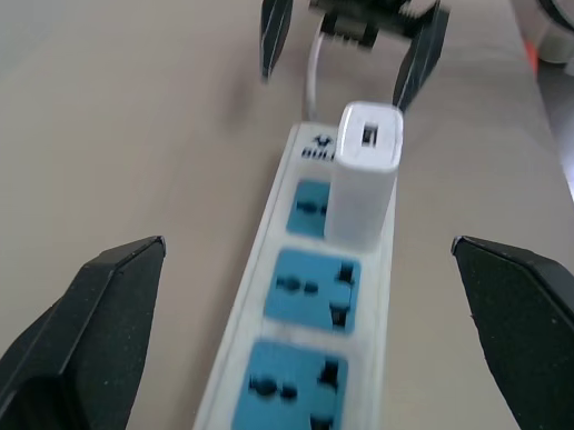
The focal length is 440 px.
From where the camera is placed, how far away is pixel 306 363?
15.3 centimetres

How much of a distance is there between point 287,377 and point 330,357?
1.7 cm

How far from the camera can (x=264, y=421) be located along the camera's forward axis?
0.140 m

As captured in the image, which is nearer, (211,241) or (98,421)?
(98,421)

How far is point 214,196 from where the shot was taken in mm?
243

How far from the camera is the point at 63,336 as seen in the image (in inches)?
2.41

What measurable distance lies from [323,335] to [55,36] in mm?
338

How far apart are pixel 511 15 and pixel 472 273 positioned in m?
0.393

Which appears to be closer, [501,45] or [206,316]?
[206,316]

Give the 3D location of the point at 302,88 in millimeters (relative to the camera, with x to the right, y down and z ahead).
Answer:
(10, -90, 312)

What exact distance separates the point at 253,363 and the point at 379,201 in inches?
2.95

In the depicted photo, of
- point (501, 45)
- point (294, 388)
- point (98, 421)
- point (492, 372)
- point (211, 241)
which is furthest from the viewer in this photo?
point (501, 45)

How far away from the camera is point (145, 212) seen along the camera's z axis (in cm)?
23.3

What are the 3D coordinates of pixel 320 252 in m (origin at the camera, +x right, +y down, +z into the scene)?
(0.014, 0.016, 0.185)

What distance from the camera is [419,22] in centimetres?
24.2

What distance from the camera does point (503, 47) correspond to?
365mm

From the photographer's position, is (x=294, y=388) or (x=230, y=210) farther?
(x=230, y=210)

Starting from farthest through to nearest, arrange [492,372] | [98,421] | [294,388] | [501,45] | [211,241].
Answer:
[501,45] → [211,241] → [294,388] → [492,372] → [98,421]

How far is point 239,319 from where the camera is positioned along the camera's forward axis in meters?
0.164

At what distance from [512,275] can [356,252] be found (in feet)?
0.339

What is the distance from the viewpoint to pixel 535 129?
11.63 inches

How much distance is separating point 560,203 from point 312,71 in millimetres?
183

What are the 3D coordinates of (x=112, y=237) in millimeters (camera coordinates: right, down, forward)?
(-89, 11, 221)
